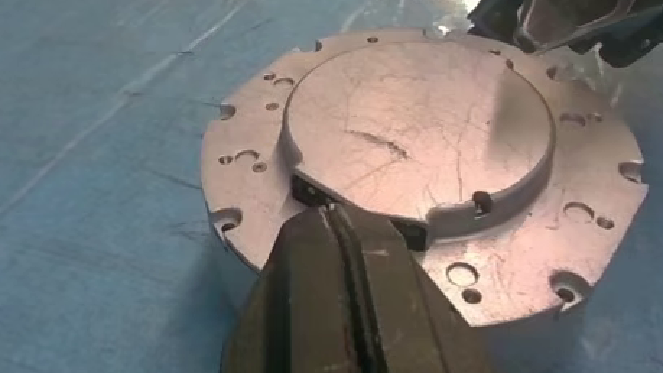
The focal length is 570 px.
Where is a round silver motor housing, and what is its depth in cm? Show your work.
Location: (460, 138)
Edge pixels: (209, 125), (615, 248)
Apparent span = √((615 − 209)² + (248 − 125)²) = 424 px
Physical span ≈ 9.1 cm
Depth = focal length × physical span ÷ apparent span = 570 × 9.1 ÷ 424 = 12.2 cm
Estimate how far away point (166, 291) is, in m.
0.145
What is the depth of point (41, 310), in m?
0.141
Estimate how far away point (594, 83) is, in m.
0.219
